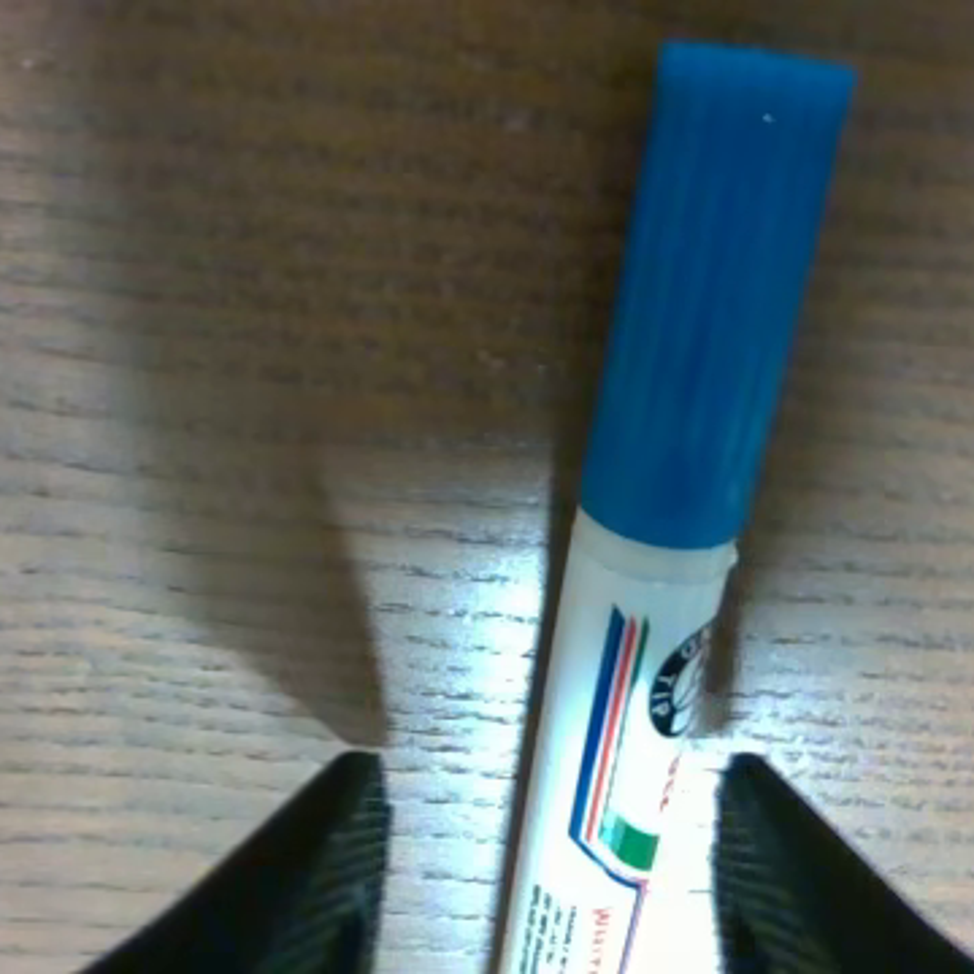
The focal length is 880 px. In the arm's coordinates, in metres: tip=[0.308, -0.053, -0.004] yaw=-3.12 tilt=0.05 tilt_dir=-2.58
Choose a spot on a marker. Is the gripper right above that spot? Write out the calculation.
Marker: at (750, 106)
Going straight down, the gripper lands at: (536, 799)
Gap right in the picture ~ 0.016 m
Gap up in the picture ~ 0.070 m
Picture right, in the arm's axes = (cos(yaw), sin(yaw)) = (cos(-3.12), sin(-3.12)) = (-1.000, -0.022)
Picture up, in the arm's axes = (-sin(yaw), cos(yaw)) = (0.022, -1.000)
Move = gap right * picture right + gap up * picture up = 0.016 * (-1.000, -0.022) + 0.070 * (0.022, -1.000) = (-0.014, -0.070) m
Target = tip + move = (0.308, -0.053) + (-0.014, -0.070) = (0.294, -0.123) m
Distance to move = sqrt((-0.014)**2 + (-0.070)**2) = 0.071 m
Lined up (within 0.02 m)? 0.071 >= 0.02, so no
